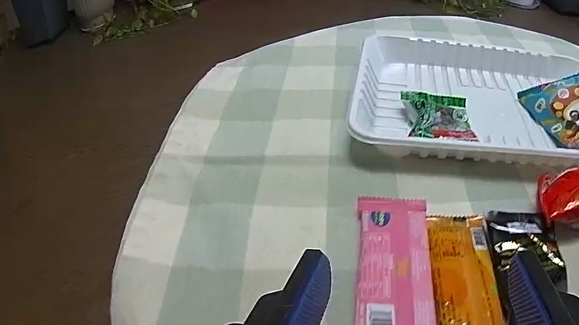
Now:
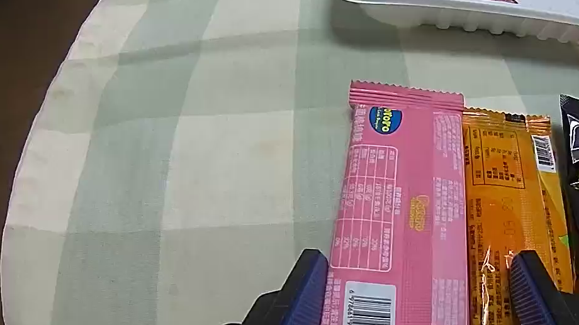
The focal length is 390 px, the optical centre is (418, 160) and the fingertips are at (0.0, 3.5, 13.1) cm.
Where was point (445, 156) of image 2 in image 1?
[416, 236]
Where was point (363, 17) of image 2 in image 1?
[371, 148]
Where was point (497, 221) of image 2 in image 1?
[450, 279]
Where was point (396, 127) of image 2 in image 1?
[387, 222]
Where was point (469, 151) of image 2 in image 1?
[431, 241]
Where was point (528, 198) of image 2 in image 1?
[468, 266]
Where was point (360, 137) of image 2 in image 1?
[366, 228]
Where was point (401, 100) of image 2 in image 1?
[389, 206]
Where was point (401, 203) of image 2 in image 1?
[393, 264]
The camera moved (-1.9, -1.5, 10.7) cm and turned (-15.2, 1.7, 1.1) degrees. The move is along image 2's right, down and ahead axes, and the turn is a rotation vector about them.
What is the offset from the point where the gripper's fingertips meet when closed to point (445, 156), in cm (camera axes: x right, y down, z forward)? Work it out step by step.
Same point in image 1: (416, 236)
Lens distortion: small
Corrected for the turn = (416, 236) rotated by (15.2, -1.7, -1.1) degrees = (405, 132)
Shift in x = 405 - 445 = -40 px
Pixels from centre = 405 - 418 = -13 px
Depth = (focal length · move right - pixels from centre · move ahead) / shift = (390 · (-1.9) - (-13) · 10.7) / (-40) = (-741 - (-139.1)) / (-40) = -601.9 / (-40) = 15.0 cm
Right of the camera = (x - centre x) · depth / focal length = (445 - 418) · 15.0 / 390 = 1.0 cm
Down from the camera = (y - centre y) · depth / focal length = (156 - 160) · 15.0 / 390 = -0.2 cm
Offset = (right, down, depth) - fingertips = (1.0, -0.2, 15.0) - (0.0, 3.5, 13.1) = (1.0, -3.7, 1.9) cm
Between the fingers? no
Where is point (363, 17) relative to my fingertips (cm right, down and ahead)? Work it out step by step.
Same point in image 1: (371, 148)
Lens distortion: too large to triangulate
Depth by eye ≈ 20.4 cm
Right of the camera ≈ -3.0 cm
Down from the camera ≈ -7.9 cm
Offset = (right, down, depth) - fingertips = (-3.0, -7.9, 20.4) - (0.0, 3.5, 13.1) = (-3.0, -11.4, 7.3) cm
Between the fingers? no
